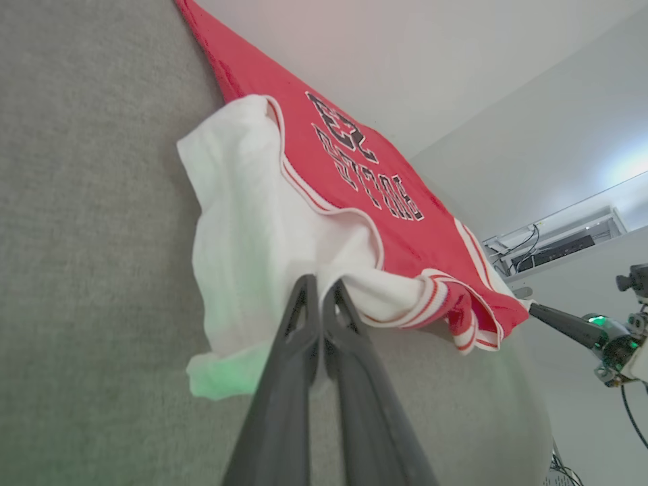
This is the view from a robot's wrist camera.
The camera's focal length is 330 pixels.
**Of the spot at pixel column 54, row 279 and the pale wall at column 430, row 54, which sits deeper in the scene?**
The pale wall at column 430, row 54

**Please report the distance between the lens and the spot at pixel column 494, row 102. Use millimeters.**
597 mm

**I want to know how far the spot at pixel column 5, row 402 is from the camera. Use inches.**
3.9 in

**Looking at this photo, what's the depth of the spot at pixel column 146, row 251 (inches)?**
5.8 in

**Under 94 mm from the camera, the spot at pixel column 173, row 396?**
No

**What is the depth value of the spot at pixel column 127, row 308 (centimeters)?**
13.2 cm

